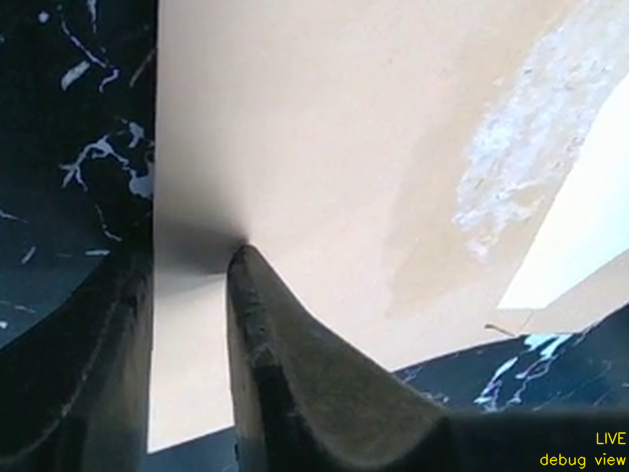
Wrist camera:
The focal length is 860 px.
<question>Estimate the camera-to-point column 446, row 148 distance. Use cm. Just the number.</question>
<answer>15.1</answer>
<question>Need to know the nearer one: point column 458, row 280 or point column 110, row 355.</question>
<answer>point column 110, row 355</answer>
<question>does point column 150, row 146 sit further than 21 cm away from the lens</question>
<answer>No</answer>
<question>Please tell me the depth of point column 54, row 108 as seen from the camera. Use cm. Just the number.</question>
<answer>11.0</answer>
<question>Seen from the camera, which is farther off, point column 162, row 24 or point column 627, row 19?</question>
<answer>point column 627, row 19</answer>
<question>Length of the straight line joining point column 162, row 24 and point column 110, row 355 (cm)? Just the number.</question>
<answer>4.0</answer>
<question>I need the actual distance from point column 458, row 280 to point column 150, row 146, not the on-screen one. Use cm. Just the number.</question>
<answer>10.0</answer>
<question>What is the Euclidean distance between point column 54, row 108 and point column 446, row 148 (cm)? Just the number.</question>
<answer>7.0</answer>
